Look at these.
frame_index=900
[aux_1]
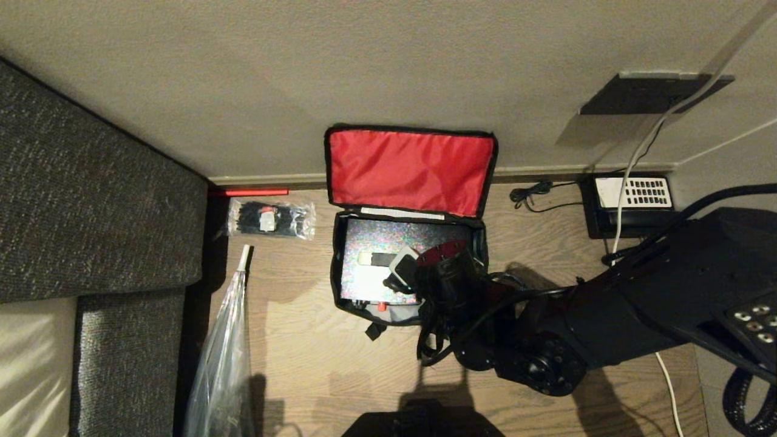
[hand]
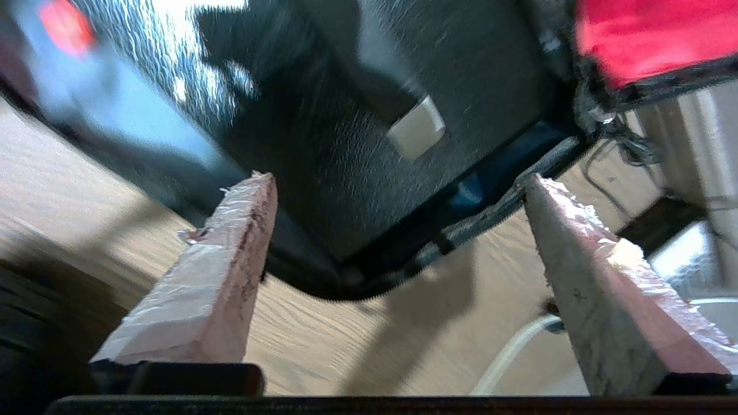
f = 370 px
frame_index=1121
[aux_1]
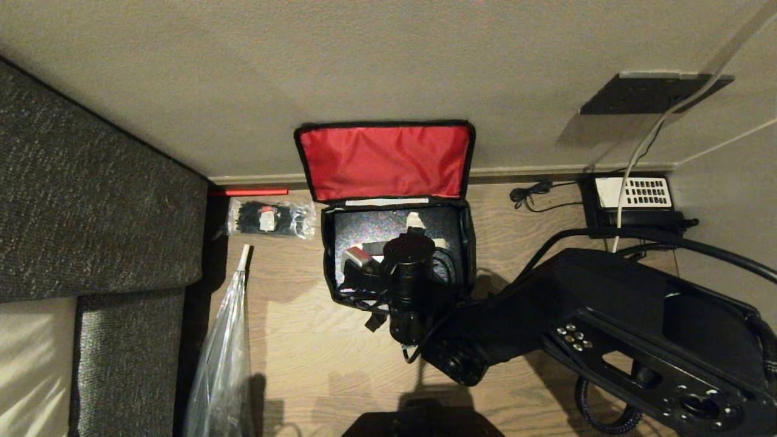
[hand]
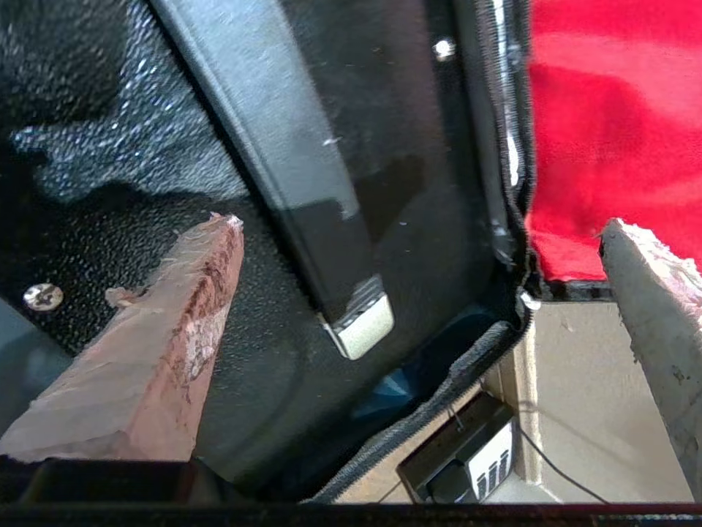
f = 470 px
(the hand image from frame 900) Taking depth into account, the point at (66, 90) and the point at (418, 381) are 542mm apart.
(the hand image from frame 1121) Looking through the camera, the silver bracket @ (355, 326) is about 222mm away.
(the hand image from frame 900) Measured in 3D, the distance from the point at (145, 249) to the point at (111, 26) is 257mm.
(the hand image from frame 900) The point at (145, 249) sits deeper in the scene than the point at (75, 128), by 192mm.
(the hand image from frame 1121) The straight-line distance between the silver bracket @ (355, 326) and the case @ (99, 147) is 127mm.
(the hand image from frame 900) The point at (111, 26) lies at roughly 165mm from the camera.
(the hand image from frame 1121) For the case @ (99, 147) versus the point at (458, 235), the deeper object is the point at (458, 235).
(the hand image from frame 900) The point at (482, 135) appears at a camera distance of 220mm.
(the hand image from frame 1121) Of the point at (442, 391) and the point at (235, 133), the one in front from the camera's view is the point at (235, 133).
